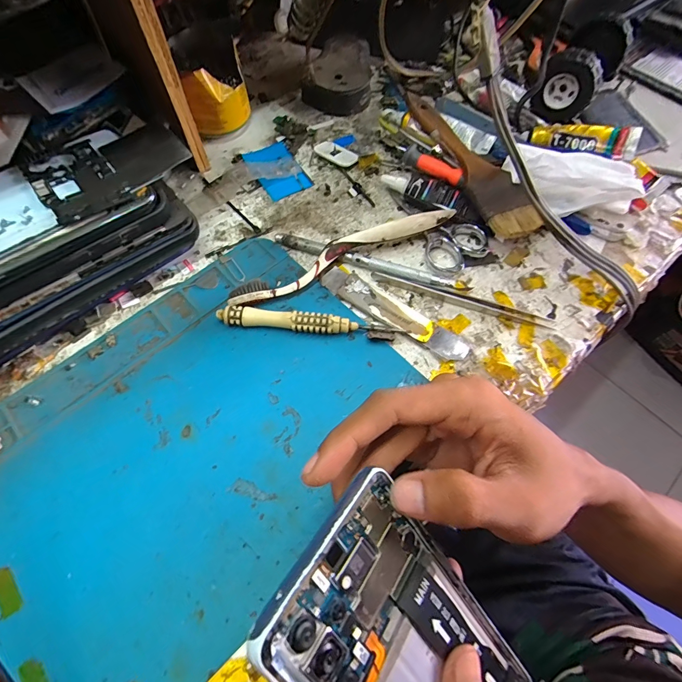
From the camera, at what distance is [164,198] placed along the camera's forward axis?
0.775ft

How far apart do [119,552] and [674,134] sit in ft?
1.807

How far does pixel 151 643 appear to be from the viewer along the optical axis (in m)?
0.179

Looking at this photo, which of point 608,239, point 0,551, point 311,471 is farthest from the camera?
point 608,239

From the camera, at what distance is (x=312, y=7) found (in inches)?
11.33

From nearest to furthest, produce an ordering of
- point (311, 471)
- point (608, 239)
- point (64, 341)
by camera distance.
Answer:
point (311, 471) < point (64, 341) < point (608, 239)

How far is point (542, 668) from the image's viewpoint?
13.07 inches

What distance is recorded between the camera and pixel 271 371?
24.0 cm

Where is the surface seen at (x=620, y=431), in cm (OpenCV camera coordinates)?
(89.4, 28.9, 118.0)

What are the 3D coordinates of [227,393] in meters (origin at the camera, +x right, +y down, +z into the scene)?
(-0.072, 0.033, 0.234)

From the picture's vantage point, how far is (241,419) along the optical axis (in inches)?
8.93

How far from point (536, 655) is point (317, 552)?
1.209 feet

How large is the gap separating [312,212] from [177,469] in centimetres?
21.4

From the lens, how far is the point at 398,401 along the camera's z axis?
14.7 centimetres

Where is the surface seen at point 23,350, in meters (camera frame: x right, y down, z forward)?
(-0.207, 0.006, 0.241)

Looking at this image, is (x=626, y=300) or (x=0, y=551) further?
(x=626, y=300)

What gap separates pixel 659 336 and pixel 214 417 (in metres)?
1.334

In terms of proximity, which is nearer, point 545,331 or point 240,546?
point 240,546

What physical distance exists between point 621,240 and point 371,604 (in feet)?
1.043

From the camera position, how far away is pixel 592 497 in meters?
0.181

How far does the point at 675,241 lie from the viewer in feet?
0.974

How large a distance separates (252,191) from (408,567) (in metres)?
0.293
